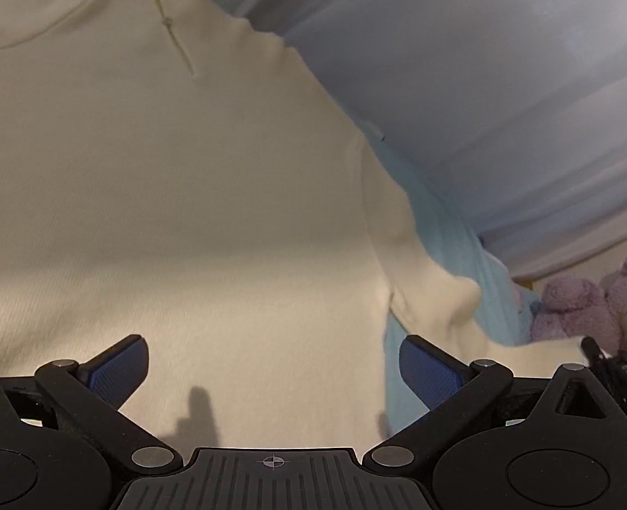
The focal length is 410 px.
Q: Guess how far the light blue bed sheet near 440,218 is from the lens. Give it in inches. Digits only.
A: 20.4
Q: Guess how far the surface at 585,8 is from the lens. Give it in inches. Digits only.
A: 14.9
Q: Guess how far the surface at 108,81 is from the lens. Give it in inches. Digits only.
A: 9.2
